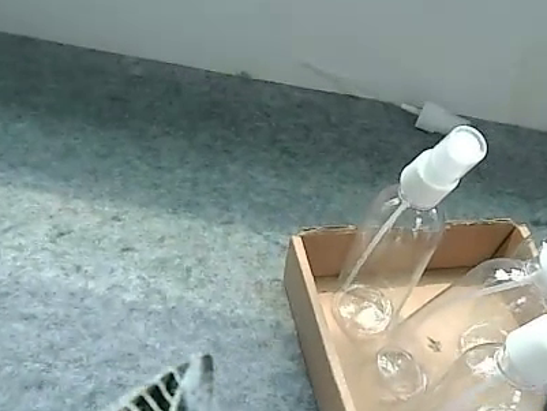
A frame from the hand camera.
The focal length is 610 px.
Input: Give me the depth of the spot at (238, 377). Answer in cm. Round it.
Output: Approximately 33 centimetres.
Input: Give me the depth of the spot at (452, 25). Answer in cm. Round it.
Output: Approximately 49 centimetres.
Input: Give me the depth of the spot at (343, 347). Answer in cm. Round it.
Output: Approximately 35 centimetres.
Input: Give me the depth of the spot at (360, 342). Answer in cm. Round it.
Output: Approximately 36 centimetres.
